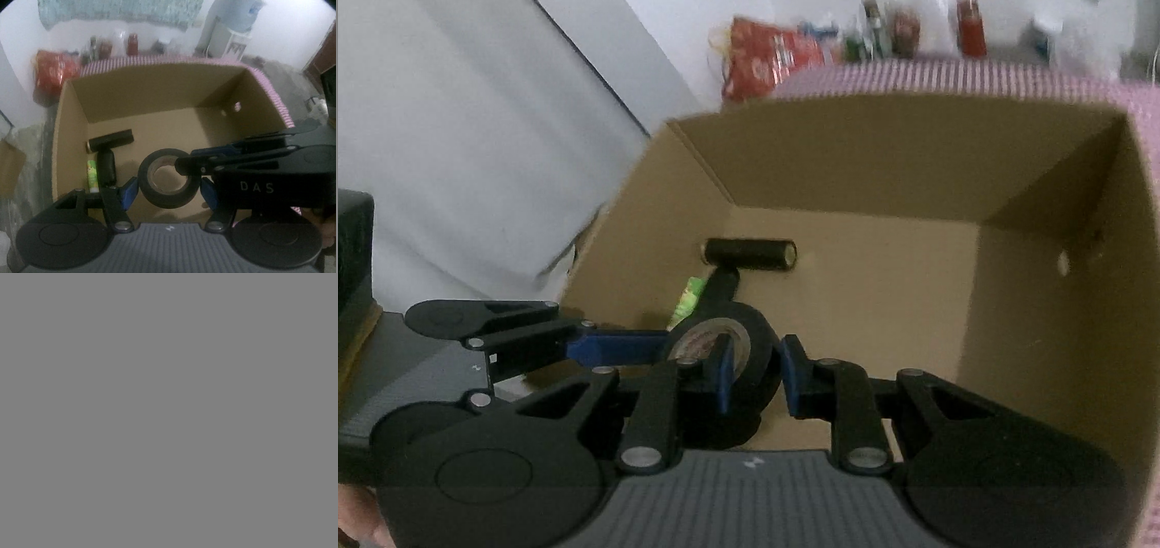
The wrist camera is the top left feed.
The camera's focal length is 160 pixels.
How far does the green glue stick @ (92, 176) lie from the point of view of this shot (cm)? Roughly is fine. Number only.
20

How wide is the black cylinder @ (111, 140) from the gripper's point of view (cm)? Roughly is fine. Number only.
2

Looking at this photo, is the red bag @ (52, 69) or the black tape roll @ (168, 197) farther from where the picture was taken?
red bag

